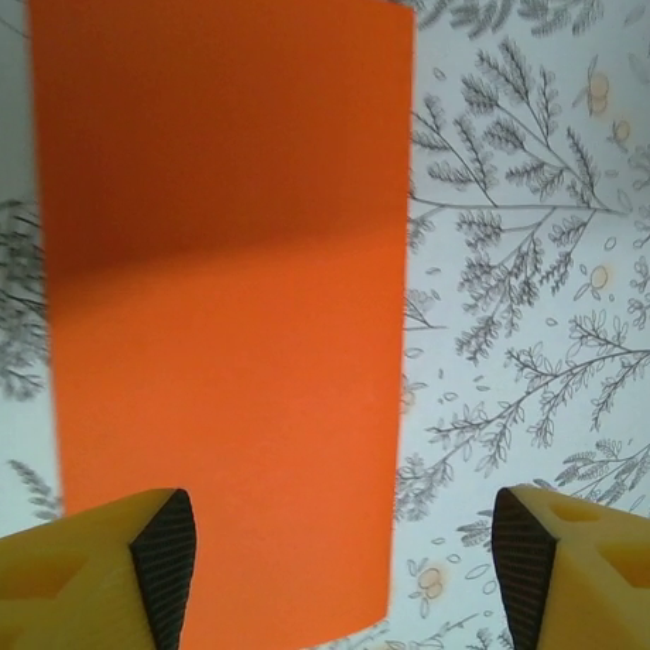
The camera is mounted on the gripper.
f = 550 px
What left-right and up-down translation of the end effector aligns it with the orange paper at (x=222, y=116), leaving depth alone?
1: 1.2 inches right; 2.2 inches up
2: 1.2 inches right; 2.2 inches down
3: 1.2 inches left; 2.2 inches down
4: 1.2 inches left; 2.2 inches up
4

